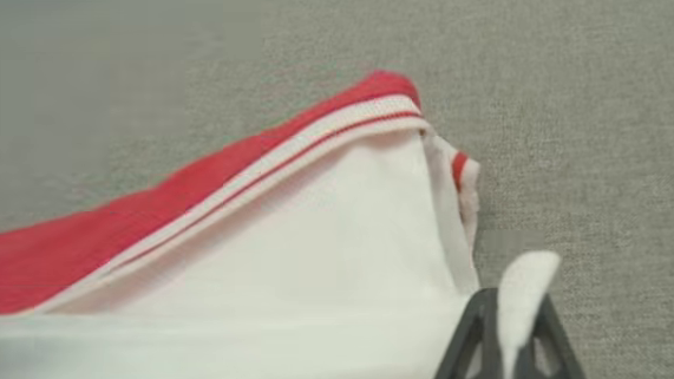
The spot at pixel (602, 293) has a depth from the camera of 139 millimetres.
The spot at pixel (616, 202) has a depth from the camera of 158 millimetres.
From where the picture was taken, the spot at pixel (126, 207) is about 213 millimetres away.
